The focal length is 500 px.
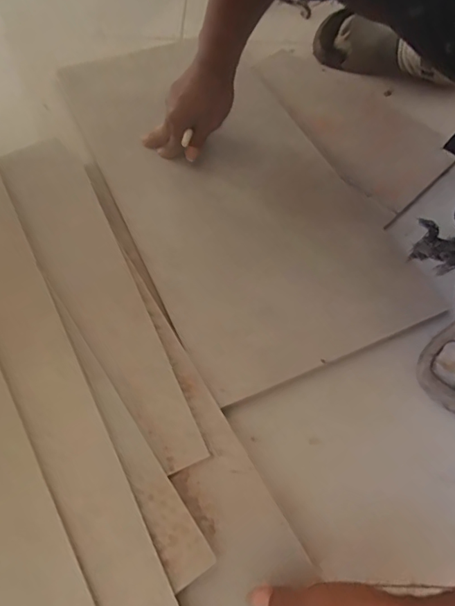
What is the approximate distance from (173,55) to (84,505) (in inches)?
26.77

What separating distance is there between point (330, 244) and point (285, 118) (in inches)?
9.41

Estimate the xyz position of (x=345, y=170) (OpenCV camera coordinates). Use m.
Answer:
(0.159, -0.177, 0.671)

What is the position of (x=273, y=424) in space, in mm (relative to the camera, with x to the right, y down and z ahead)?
(44, 117, 482)

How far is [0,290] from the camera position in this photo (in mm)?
517

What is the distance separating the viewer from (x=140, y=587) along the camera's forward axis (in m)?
0.367

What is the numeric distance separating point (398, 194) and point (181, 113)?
0.296m

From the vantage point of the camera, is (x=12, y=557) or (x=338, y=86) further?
(x=338, y=86)

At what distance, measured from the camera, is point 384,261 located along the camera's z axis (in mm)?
594

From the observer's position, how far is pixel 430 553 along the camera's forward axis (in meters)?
0.435

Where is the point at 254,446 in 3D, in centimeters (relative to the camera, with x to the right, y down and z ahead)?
(2.6, 13.5, 47.6)

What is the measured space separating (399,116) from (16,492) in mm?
695

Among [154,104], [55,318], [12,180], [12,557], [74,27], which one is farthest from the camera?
[74,27]

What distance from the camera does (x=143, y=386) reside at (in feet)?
1.545

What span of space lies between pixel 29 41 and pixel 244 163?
0.456m

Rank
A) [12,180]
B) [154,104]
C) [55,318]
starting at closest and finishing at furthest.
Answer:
[55,318] → [12,180] → [154,104]

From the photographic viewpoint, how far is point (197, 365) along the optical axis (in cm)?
49.3

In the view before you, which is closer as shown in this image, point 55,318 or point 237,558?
point 237,558

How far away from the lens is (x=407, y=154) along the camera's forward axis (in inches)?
27.33

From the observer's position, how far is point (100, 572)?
0.369 meters

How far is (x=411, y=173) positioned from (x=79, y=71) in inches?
20.52

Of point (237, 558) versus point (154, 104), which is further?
point (154, 104)

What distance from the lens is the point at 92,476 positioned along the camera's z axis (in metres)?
0.411
